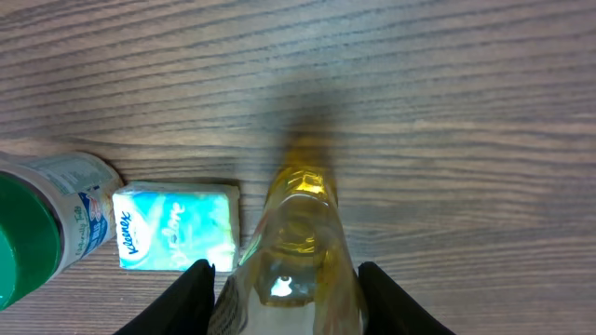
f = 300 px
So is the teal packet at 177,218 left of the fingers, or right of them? left
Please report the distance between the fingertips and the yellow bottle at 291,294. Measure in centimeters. 0.9 cm
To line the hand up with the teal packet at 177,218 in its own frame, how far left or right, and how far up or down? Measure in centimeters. left: 7.1 cm, then down: 3.2 cm
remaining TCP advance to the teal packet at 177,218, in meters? 0.078 m
